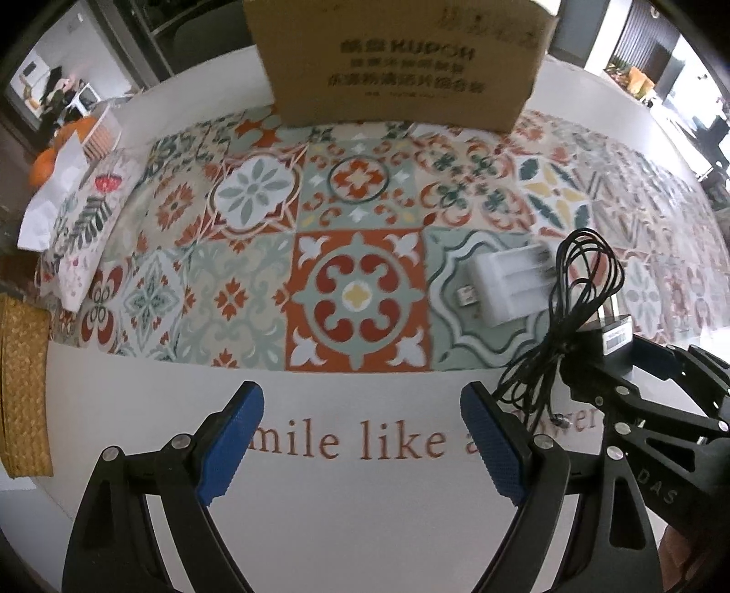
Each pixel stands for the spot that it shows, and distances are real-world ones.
### Quick check: how far is the spot at pixel column 516, row 258 from the spot at pixel column 457, row 94?
approx. 155 millimeters

### distance camera the spot at pixel column 516, row 258
approx. 174 millimeters

### How far into the scene is the spot at pixel column 545, row 268, counting from the camera?
approx. 171 millimeters

### Can you tell how far the spot at pixel column 266, row 235 is from the camera?
approx. 201 millimeters

### Check whether the distance from the camera to the spot at pixel column 272, row 367 exceeds 400 millimeters. True or false?
false

### How far away does the spot at pixel column 457, row 94 sit from the point where this was shot?
approx. 181 millimeters

### Where along the depth axis is the spot at pixel column 347, row 496, counting from the camera?
approx. 151 millimeters

